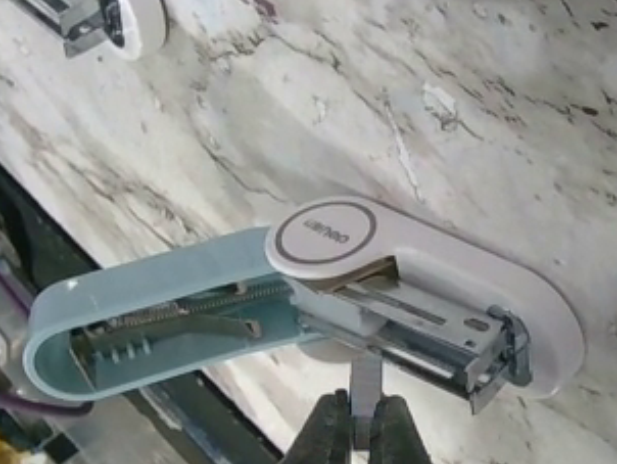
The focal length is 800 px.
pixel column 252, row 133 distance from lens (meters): 0.196
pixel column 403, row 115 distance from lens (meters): 0.148
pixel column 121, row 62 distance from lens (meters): 0.233
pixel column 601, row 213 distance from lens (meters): 0.122
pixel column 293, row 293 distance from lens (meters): 0.170
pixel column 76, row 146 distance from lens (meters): 0.305
